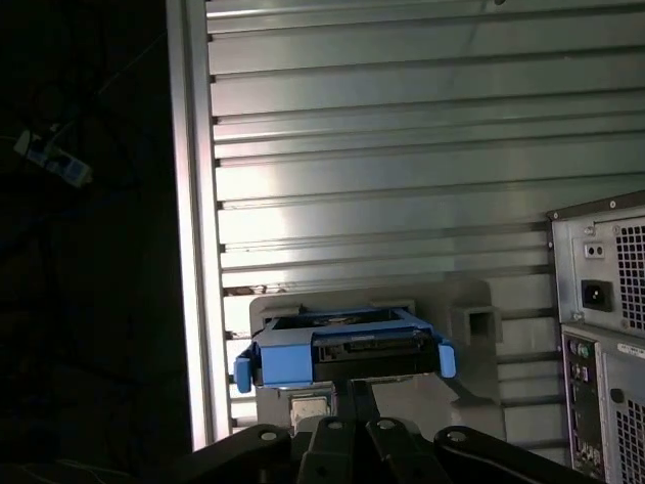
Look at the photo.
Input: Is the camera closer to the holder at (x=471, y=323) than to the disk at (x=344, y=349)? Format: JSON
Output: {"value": false}
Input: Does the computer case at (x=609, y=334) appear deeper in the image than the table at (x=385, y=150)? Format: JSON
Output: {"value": false}
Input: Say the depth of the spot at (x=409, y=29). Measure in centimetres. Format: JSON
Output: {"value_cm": 38.1}
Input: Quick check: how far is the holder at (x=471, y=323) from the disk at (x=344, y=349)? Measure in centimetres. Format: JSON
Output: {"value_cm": 17.6}
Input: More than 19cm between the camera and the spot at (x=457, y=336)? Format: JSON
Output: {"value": true}
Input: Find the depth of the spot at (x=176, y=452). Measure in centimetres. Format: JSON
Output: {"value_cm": 118.6}
